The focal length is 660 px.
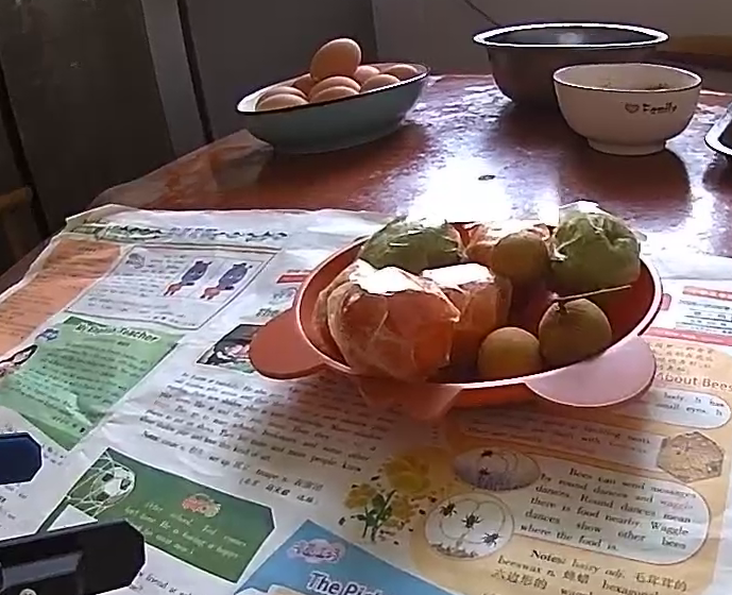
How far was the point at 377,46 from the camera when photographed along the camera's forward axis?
1.39 meters

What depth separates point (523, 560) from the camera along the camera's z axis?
17.8 centimetres

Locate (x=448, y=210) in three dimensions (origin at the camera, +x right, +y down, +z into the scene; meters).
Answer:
(0.051, -0.056, 0.416)

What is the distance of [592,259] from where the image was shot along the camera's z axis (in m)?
0.24

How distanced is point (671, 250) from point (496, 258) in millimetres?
129

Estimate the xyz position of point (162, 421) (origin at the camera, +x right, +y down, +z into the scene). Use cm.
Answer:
(-9.4, 5.1, 28.1)

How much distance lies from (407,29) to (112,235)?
103.4cm

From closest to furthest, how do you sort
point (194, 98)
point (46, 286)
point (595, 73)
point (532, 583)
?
point (532, 583) → point (46, 286) → point (595, 73) → point (194, 98)

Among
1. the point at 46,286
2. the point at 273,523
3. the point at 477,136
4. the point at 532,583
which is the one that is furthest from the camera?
the point at 477,136

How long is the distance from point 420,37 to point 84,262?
41.62 inches

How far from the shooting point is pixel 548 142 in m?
0.51

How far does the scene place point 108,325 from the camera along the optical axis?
38.3 cm

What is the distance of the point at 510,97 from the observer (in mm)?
614

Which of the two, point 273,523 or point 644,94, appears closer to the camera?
point 273,523

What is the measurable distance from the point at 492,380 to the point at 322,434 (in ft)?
0.23

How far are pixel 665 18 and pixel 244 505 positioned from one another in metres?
1.24

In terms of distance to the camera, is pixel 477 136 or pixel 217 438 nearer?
pixel 217 438

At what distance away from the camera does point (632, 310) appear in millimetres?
245

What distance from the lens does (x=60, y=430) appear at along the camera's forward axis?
29.8 cm

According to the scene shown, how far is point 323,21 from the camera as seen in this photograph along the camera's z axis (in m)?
1.20

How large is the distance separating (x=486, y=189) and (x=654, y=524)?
29.7 cm

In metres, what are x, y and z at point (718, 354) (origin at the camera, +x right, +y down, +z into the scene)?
(0.143, 0.020, 0.238)

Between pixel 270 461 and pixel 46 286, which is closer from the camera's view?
pixel 270 461
